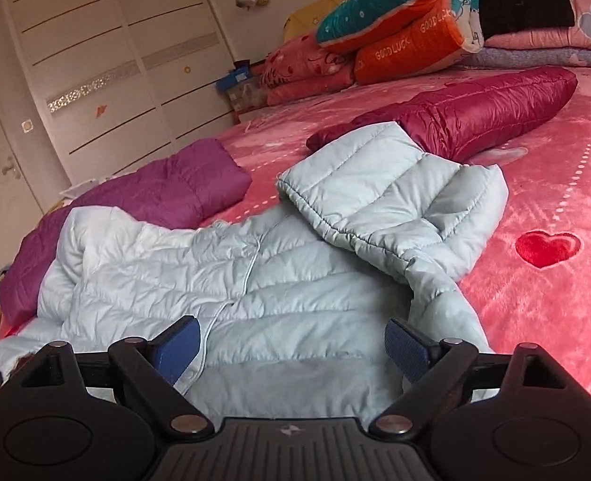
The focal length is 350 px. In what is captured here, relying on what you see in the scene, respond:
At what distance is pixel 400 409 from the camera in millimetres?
63

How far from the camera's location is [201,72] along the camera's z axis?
229.1 centimetres

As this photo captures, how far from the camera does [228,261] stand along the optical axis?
1.102 ft

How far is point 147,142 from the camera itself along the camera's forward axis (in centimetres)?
214.8

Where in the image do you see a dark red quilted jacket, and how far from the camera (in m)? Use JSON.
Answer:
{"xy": [468, 112], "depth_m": 0.395}

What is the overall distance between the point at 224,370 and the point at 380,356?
0.334 ft

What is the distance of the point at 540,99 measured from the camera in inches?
16.25

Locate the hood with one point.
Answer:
(389, 203)

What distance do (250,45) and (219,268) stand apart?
2425mm

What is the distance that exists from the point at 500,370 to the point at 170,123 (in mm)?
2480

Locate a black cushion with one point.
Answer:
(524, 1)

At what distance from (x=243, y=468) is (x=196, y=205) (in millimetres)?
488

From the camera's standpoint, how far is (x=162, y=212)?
48.4 cm

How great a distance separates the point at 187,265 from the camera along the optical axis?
34.4 centimetres

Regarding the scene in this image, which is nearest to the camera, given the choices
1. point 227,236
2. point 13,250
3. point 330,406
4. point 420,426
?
point 420,426

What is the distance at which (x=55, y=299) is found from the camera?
1.128 ft

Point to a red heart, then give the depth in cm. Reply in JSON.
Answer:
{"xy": [546, 248], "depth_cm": 23.9}

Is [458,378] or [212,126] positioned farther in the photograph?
[212,126]

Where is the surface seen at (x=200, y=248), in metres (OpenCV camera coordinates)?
(-0.102, 0.008, 0.365)

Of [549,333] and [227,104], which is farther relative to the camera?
[227,104]

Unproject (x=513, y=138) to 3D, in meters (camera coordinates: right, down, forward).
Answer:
(0.324, -0.155, 0.436)
